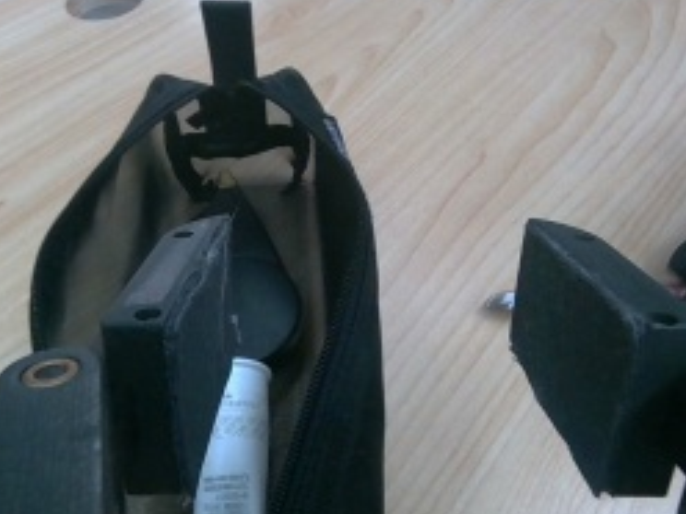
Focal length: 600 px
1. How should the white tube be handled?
Grip it gently, without squeezing hard
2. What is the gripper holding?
Nothing can be seen between its jaws' tips
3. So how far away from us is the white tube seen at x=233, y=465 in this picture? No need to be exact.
Approximately 0.18 m
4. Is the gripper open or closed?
Open
